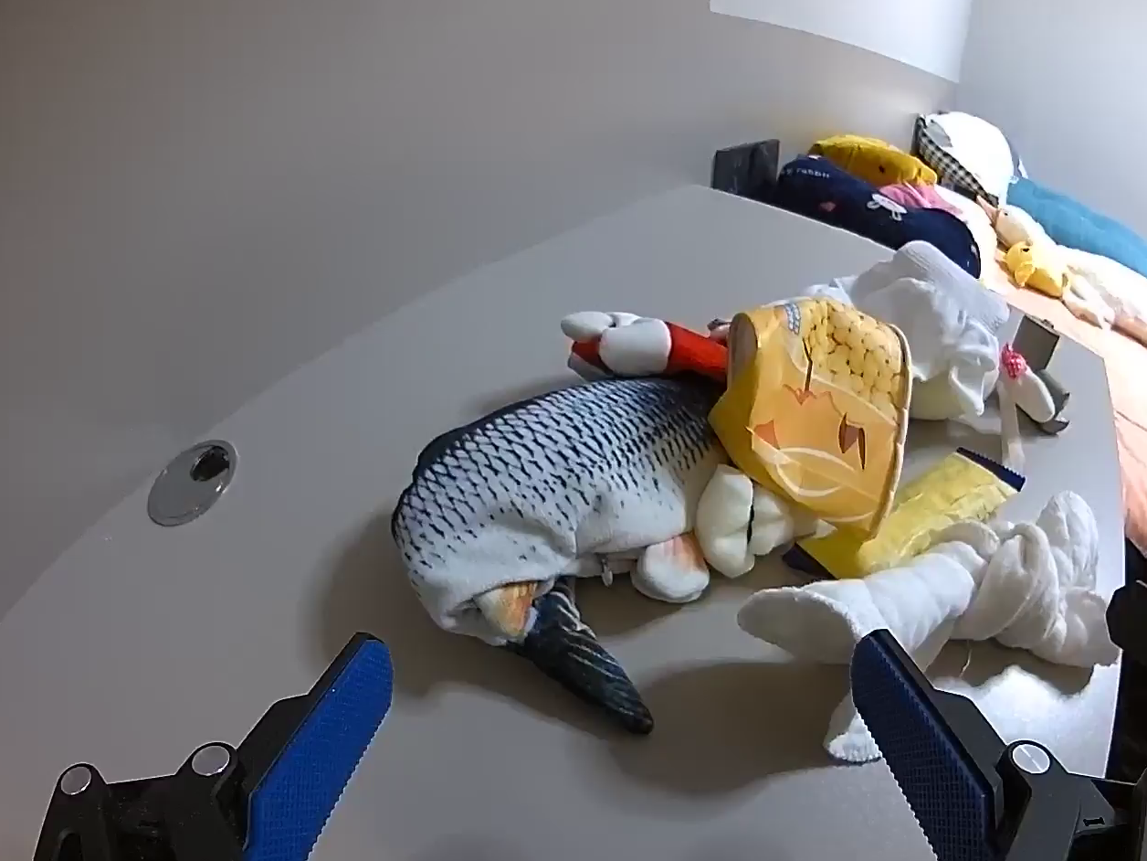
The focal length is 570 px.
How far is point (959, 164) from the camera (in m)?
1.358
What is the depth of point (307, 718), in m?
0.076
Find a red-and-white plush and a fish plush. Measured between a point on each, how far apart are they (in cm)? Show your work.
Red-and-white plush: pixel (610, 343), depth ≈ 24.2 cm
Fish plush: pixel (584, 479), depth ≈ 18.6 cm
Difference across the image ≈ 6.2 cm
Depth difference = 24.2 − 18.6 = 5.6 cm
Distance = √(difference across the image² + depth difference²) = √(6.2² + 5.6²) = 8.4 cm
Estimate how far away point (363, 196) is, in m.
0.295
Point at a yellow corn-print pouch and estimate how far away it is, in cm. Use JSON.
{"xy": [807, 413], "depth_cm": 21.1}
